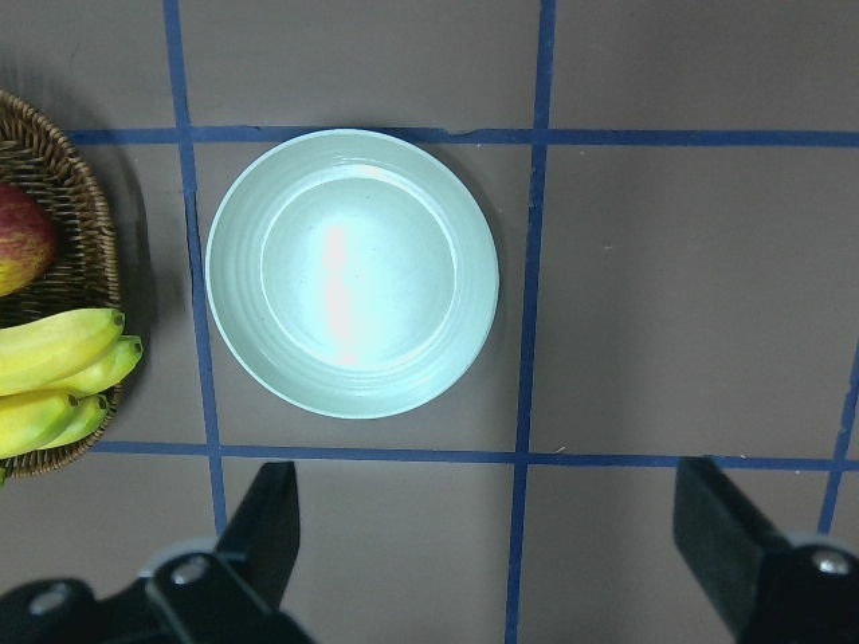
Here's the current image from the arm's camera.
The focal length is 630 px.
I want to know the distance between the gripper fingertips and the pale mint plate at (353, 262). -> 29.5 cm
